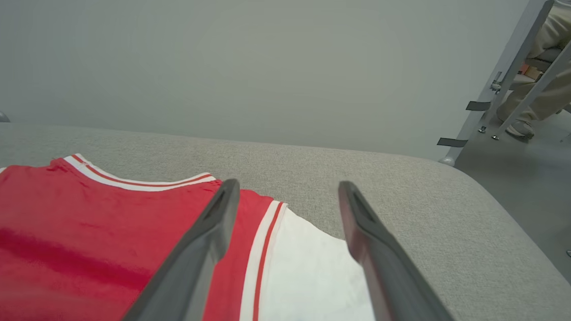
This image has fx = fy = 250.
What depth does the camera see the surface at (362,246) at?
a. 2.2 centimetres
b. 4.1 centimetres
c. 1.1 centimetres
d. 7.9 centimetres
d
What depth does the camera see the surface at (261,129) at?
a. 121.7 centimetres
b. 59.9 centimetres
b
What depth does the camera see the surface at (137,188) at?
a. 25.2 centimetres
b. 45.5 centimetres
a
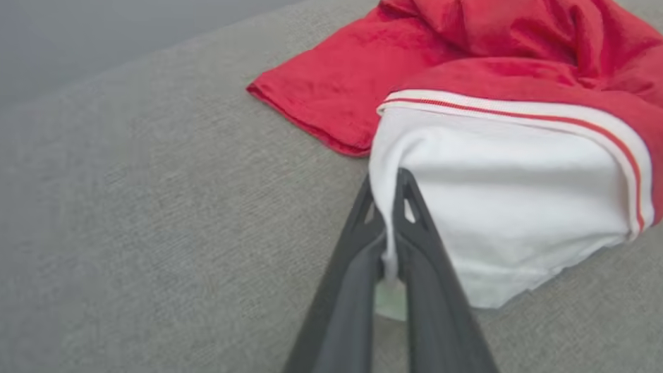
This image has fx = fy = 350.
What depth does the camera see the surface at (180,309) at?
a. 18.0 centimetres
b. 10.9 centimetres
a
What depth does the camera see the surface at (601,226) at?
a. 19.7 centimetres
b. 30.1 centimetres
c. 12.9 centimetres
c
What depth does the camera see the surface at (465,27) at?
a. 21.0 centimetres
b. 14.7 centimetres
a
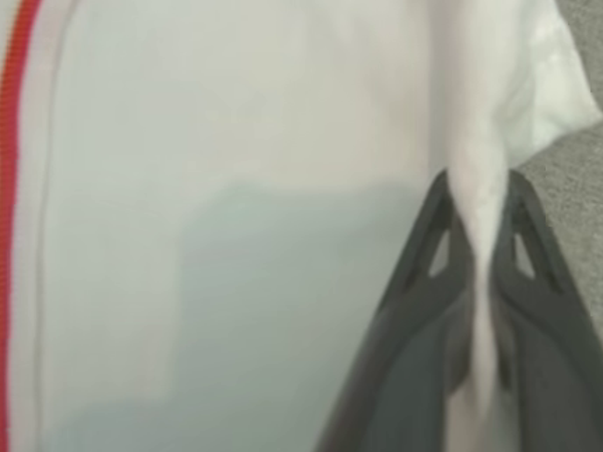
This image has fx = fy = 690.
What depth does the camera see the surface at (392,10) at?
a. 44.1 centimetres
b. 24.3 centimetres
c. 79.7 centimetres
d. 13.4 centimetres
d
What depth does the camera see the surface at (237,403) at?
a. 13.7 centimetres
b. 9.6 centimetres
a
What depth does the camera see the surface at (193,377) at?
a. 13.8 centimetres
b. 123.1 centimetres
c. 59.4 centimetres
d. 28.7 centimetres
a
